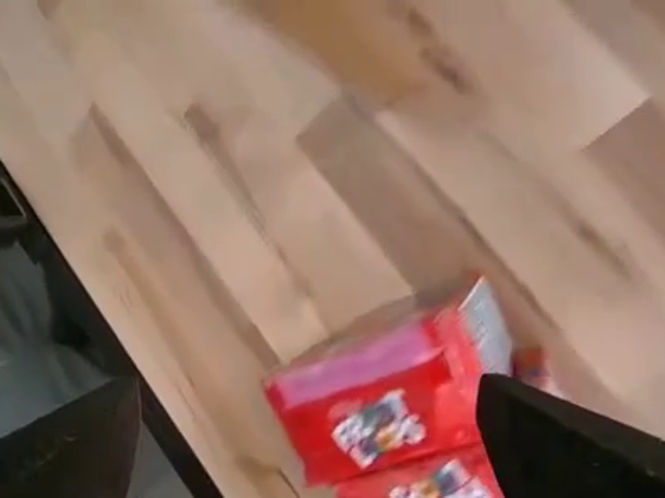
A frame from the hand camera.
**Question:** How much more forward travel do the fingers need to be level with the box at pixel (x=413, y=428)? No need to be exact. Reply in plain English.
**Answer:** In the pointing direction, the distance still to close between the jaws and the box at pixel (x=413, y=428) is 49 mm.

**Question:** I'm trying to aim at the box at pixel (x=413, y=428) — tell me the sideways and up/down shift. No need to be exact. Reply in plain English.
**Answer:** You point straight at the box at pixel (x=413, y=428) after moving 36 mm to the right and 40 mm down.

